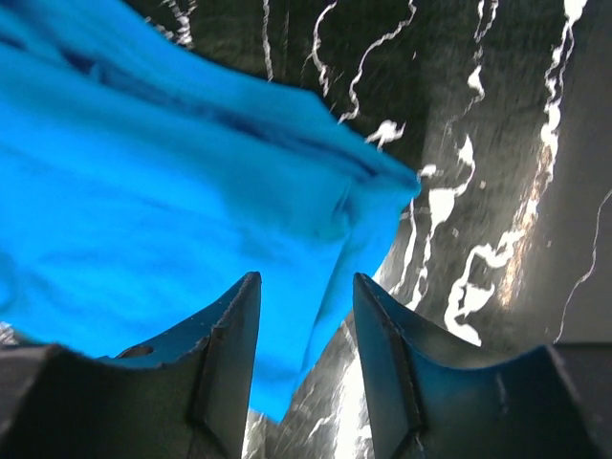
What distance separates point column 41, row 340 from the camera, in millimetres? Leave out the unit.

244

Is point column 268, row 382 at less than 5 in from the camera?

no

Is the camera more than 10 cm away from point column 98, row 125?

yes

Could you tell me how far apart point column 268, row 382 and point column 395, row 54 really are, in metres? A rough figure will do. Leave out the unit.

0.20

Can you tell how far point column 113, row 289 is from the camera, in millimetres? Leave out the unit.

220

